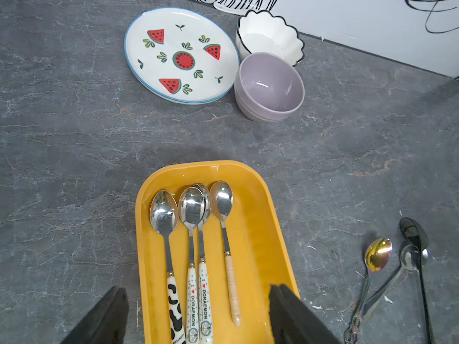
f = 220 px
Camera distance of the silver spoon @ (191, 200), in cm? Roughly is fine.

30

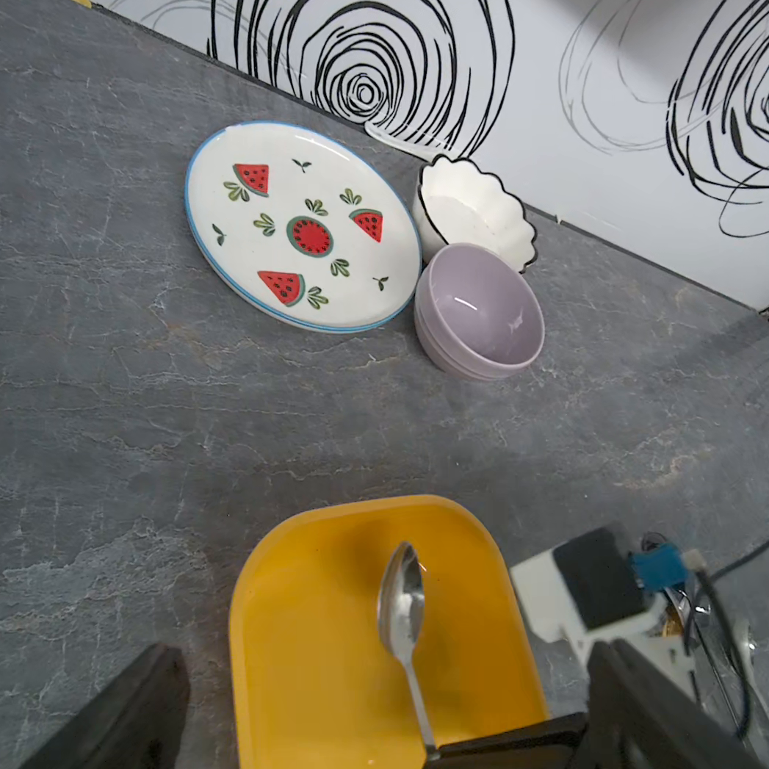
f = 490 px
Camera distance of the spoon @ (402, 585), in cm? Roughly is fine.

25

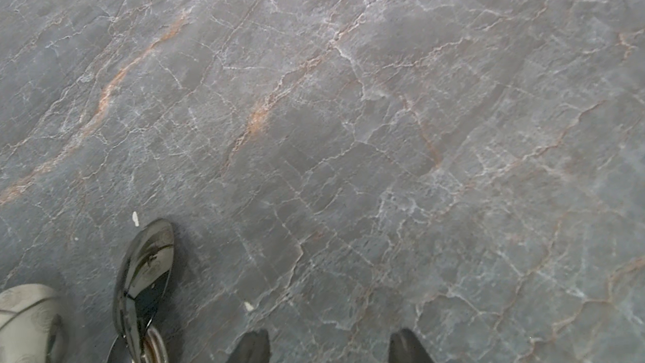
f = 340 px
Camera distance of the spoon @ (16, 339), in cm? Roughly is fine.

18

